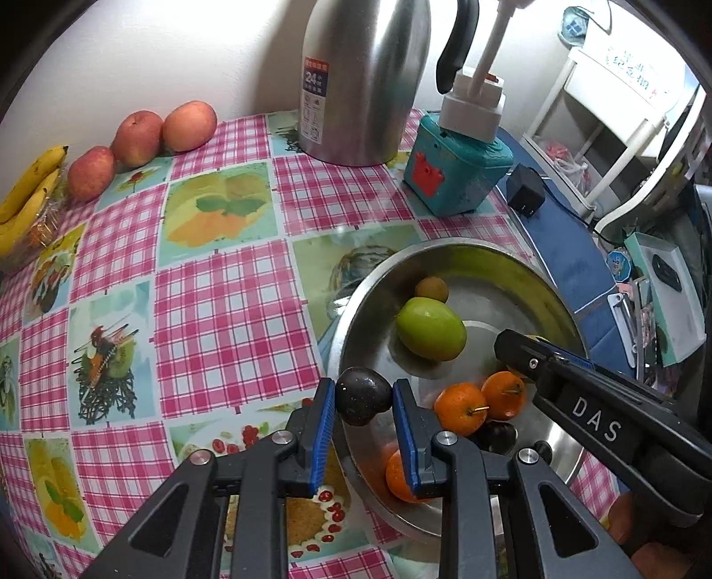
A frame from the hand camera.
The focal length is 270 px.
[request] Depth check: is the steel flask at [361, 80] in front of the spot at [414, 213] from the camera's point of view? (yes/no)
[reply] yes
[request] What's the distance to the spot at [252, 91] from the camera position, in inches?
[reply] 10.5in
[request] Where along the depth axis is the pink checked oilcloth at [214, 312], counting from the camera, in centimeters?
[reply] 18.5cm
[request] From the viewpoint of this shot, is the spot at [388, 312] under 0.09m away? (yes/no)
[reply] no
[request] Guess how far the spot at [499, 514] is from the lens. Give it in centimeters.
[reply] 13.0cm
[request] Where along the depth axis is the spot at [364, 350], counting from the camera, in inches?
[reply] 7.1in
